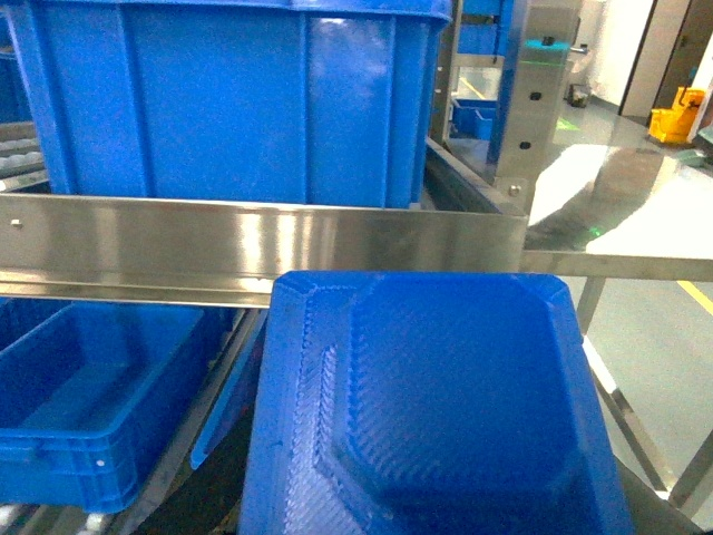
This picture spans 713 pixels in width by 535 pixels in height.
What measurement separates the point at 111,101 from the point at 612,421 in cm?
149.3

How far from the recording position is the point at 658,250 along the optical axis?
2.182 feet

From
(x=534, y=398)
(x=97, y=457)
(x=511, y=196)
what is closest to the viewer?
(x=534, y=398)

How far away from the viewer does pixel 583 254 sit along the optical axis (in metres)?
0.64

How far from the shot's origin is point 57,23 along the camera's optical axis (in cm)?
32.7

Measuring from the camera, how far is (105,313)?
1.04 meters

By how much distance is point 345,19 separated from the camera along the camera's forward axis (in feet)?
1.07

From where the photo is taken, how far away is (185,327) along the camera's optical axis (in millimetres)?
1045

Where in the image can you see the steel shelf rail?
(257, 251)

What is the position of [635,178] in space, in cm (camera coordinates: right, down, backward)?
(56.6, -20.9, -94.4)

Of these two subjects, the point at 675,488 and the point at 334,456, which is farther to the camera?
the point at 675,488

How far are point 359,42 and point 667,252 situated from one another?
57.2cm

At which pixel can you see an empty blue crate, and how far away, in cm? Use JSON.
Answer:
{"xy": [78, 447], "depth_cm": 65.3}

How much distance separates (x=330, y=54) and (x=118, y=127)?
17.7 centimetres

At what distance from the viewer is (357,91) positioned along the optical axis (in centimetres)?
34.5

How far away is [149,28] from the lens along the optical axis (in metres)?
0.33

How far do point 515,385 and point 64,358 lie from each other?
113.9 centimetres

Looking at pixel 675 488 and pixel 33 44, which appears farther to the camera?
pixel 675 488

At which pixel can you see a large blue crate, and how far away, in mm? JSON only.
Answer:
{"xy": [224, 100], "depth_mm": 346}

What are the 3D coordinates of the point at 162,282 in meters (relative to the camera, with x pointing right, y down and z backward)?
(-0.184, 0.004, -0.406)
